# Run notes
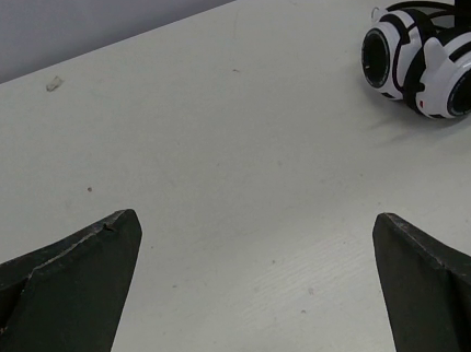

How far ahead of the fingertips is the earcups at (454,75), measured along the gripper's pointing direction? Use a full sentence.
Along the tool axis, the earcups at (454,75) sits beyond the tool tip by 25.8 centimetres.

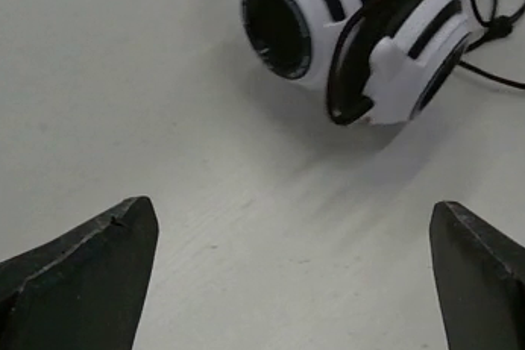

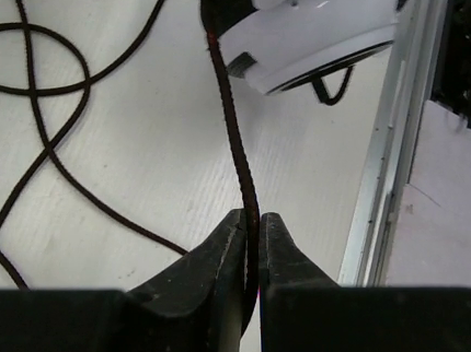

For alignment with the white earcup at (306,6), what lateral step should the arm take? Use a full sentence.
Laterally, the white earcup at (306,6) lies away from the gripper tips by 1.9 centimetres right.

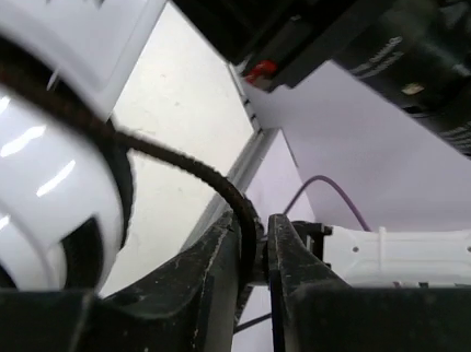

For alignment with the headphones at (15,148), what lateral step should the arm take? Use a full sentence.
To be in line with the headphones at (15,148), the fingertips should slide 4.8 centimetres left.

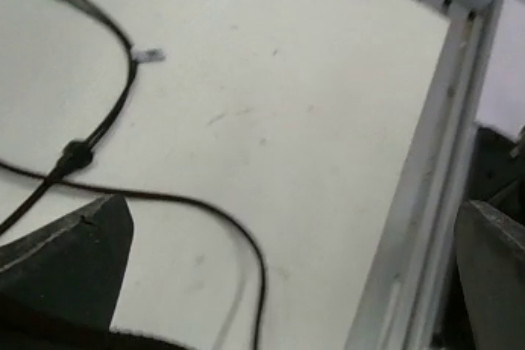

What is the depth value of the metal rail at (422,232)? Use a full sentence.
The range from the camera to the metal rail at (422,232) is 44.8 centimetres.

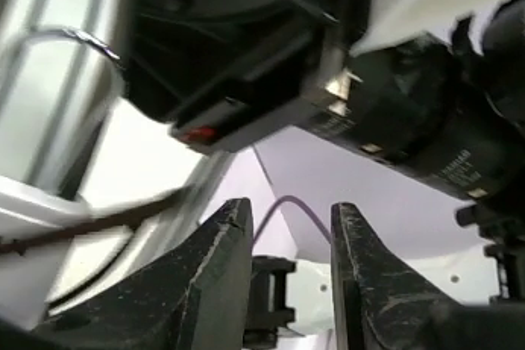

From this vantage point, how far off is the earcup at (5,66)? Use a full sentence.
Relative to the camera, the earcup at (5,66) sits at a depth of 12.5 centimetres.

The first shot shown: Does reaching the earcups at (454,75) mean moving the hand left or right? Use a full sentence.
With respect to the fingers, the earcups at (454,75) is located on the right.

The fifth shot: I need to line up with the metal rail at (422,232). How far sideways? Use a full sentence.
Laterally, the metal rail at (422,232) lies away from the gripper tips by 8.7 centimetres right.

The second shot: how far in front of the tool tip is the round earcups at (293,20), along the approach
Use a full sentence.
Counting only the direction the gripper points, the round earcups at (293,20) is ahead of the jaw tips by 18.4 centimetres.

